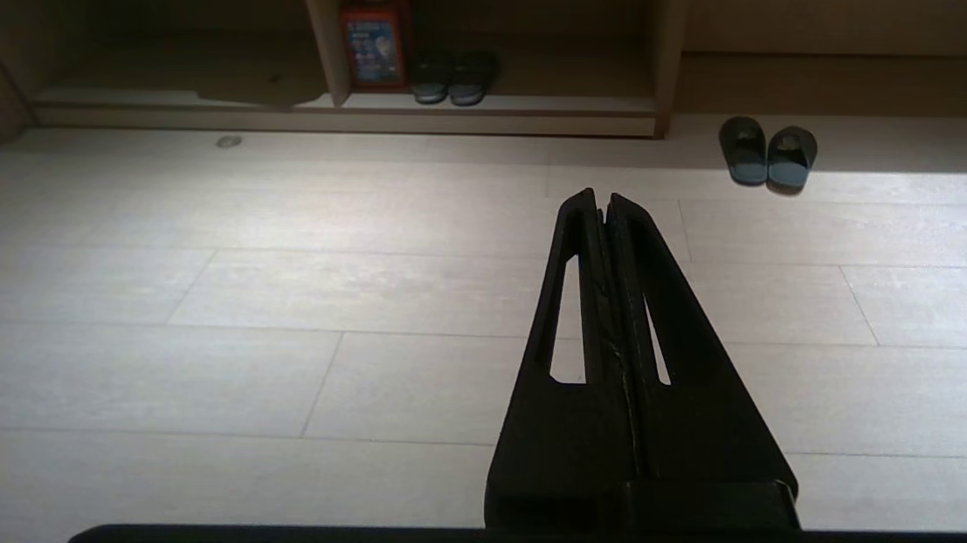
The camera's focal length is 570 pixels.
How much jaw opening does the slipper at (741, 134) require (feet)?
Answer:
0.3
